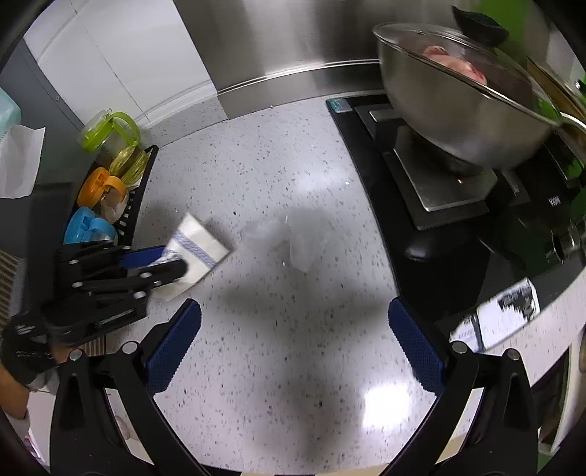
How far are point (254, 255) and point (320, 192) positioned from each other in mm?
105

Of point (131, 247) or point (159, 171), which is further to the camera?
point (159, 171)

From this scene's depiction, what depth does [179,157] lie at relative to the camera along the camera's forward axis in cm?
35.7

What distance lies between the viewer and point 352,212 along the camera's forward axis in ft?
0.799

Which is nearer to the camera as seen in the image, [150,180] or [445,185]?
[445,185]

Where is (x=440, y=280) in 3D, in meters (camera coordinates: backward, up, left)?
(-0.185, -0.042, -0.145)

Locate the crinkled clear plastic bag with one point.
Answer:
(293, 238)

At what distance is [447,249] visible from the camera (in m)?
0.195

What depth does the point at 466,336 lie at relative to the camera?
15.4 cm

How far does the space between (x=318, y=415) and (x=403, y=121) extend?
0.317m

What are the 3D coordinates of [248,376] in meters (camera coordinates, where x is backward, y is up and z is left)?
(-0.190, -0.138, 0.044)

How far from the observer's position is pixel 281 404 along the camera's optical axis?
0.172 meters

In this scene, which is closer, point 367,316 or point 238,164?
point 367,316

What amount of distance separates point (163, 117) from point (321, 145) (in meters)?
0.309

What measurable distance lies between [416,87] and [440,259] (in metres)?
0.164

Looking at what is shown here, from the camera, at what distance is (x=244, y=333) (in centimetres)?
21.0

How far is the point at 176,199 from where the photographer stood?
0.310 m

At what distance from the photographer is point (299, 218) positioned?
0.253 meters
